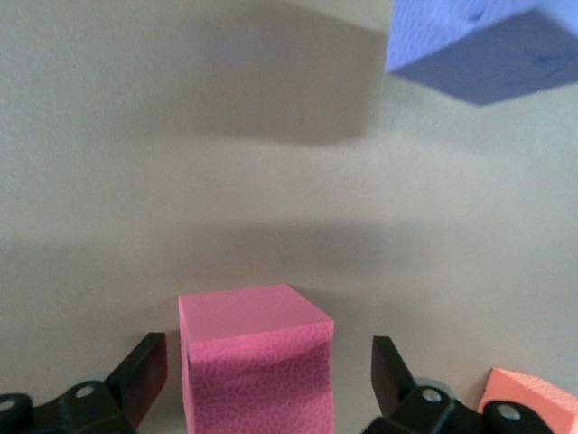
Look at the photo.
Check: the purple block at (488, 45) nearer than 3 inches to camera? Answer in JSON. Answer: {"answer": false}
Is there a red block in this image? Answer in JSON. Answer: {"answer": true}
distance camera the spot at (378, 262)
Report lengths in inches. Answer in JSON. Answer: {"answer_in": 8.5}
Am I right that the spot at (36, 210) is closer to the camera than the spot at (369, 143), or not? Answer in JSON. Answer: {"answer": true}
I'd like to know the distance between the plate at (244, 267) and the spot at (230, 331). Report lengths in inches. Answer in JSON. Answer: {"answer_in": null}
